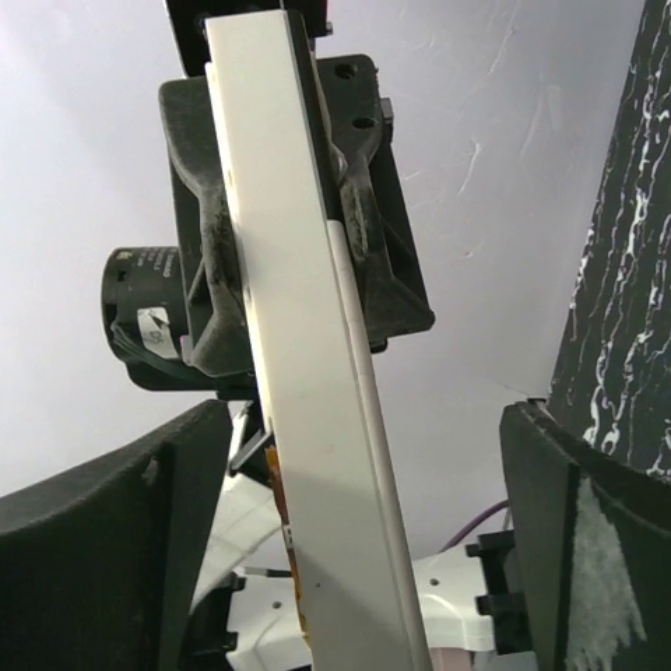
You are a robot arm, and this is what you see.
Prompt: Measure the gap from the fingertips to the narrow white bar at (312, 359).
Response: 34 millimeters

